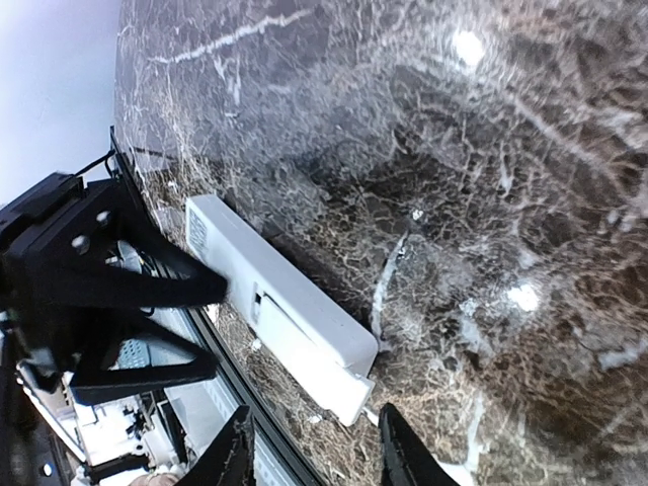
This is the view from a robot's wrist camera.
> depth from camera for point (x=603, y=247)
~0.062m
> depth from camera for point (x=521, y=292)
~0.082m
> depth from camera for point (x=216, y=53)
~0.185m
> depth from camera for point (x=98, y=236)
~0.130m
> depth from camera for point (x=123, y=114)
~0.456m
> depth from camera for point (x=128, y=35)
~0.382m
